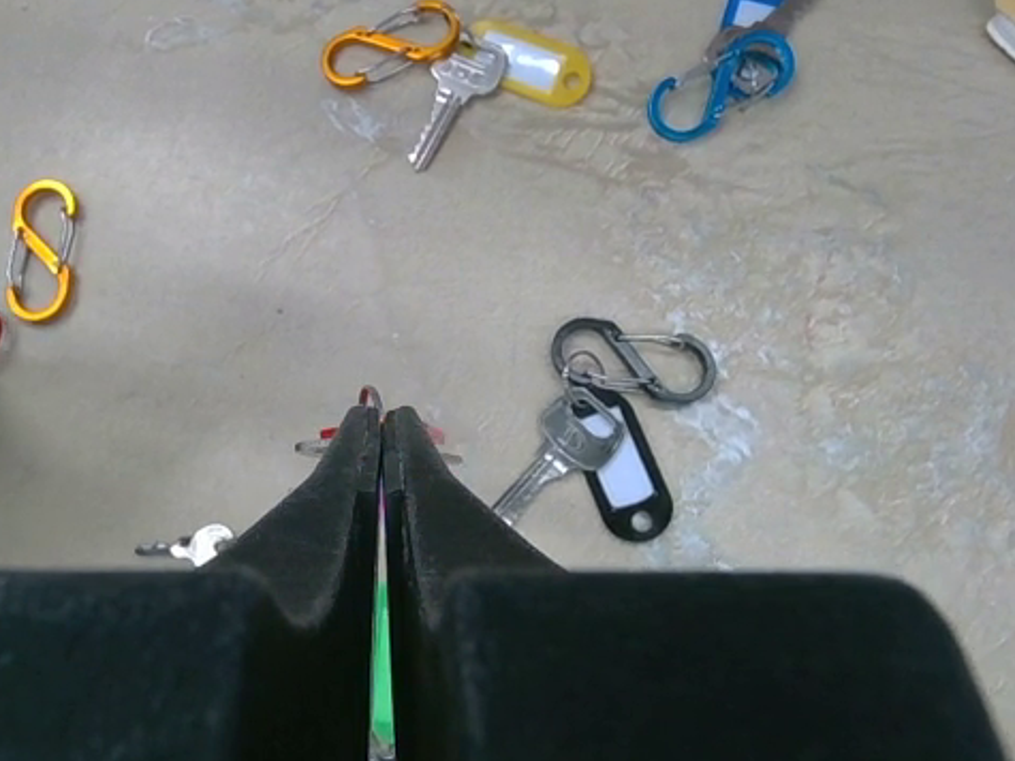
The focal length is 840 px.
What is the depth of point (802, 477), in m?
0.258
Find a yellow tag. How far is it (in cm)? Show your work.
Pixel: (548, 69)
Edges: (518, 92), (540, 34)
Size in pixels = √((540 − 518)² + (92 − 34)²) = 62 px
Real size ≈ 2.2 cm
Distance from the camera = focal length × real size / size in pixels = 840 × 2.2 / 62 = 29.8 cm
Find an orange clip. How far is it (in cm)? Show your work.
Pixel: (381, 37)
Edges: (324, 67), (459, 20)
Size in pixels = √((459 − 324)² + (67 − 20)²) = 143 px
Real size ≈ 5.1 cm
Distance from the camera = focal length × real size / size in pixels = 840 × 5.1 / 143 = 30.0 cm
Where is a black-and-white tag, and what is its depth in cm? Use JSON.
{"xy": [633, 497], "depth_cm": 25.8}
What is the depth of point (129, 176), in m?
0.300
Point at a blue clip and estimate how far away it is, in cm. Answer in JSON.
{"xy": [766, 45], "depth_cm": 28.3}
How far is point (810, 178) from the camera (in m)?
0.280
